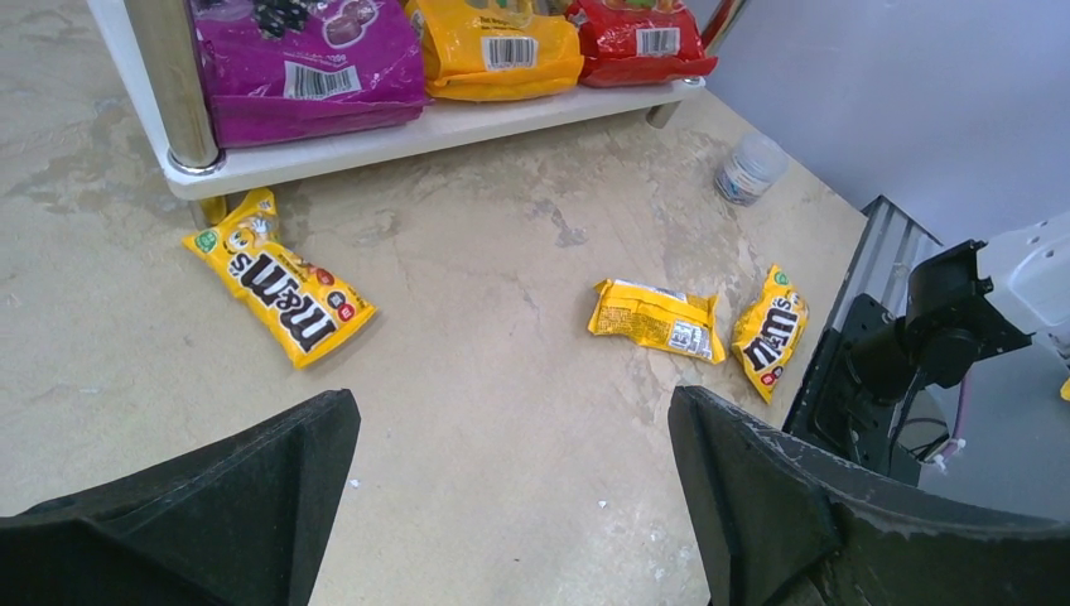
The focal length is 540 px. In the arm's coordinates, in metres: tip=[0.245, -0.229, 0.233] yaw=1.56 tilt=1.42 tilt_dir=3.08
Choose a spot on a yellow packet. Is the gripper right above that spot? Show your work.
Yellow packet: pixel (309, 308)
Spot straight below the gripper: (415, 541)
Error right in the picture ≈ -0.086 m
Error up in the picture ≈ 0.131 m
Picture right, in the arm's axes = (cos(yaw), sin(yaw)) = (cos(1.56), sin(1.56)) = (0.011, 1.000)
Picture up, in the arm's axes = (-sin(yaw), cos(yaw)) = (-1.000, 0.011)
Move = error right * picture right + error up * picture up = -0.086 * (0.011, 1.000) + 0.131 * (-1.000, 0.011) = (-0.132, -0.085) m
Target = tip + move = (0.245, -0.229) + (-0.132, -0.085) = (0.113, -0.314) m
Distance to move = sqrt((-0.132)^2 + (-0.085)^2) = 0.157 m
Lined up (within 0.02 m)? 0.157 >= 0.02, so no
